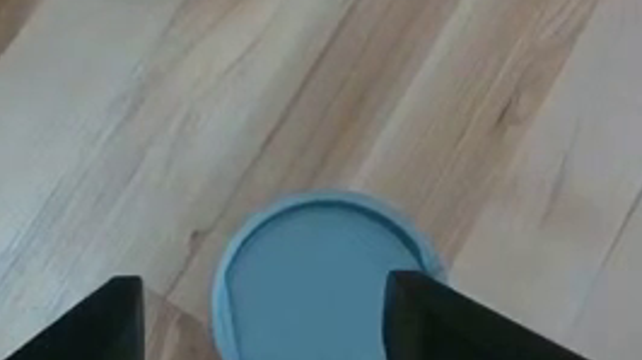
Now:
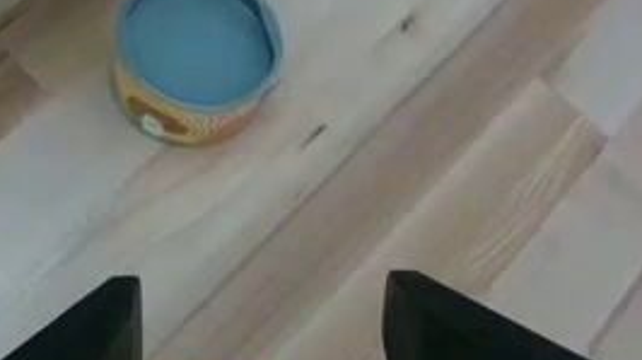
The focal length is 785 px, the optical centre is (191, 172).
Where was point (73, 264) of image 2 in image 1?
[133, 125]
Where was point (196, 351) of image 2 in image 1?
[278, 180]
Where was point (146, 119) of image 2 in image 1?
out of view
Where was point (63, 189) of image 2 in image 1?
[103, 53]
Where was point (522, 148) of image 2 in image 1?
out of view
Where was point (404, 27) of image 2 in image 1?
out of view
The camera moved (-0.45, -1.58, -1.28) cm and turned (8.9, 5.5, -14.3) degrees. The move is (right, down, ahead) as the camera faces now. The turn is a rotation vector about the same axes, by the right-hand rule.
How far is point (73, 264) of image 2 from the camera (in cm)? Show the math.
Same point in image 1: (133, 125)
Lens distortion: small
With the camera's turn undone = (133, 125) rotated by (-8.9, -5.5, 14.3) degrees = (55, 224)
Parallax in y = 224 - 264 = -40 px
Pixels from centre = 224 - 172 = 52 px
Depth = (focal length · move down - pixels from centre · move ahead) / parallax = (785 · (-1.58) - 52 · (-1.28)) / (-40) = (-1240.3 - (-66.56)) / (-40) = -1173.74 / (-40) = 29.3 cm
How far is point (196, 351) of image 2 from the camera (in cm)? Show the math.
Same point in image 1: (278, 180)
Lens distortion: small
With the camera's turn undone = (278, 180) rotated by (-8.9, -5.5, 14.3) degrees = (184, 314)
Parallax in y = 314 - 351 = -37 px
Pixels from centre = 314 - 172 = 142 px
Depth = (focal length · move down - pixels from centre · move ahead) / parallax = (785 · (-1.58) - 142 · (-1.28)) / (-37) = (-1240.3 - (-181.76)) / (-37) = -1058.54 / (-37) = 28.6 cm
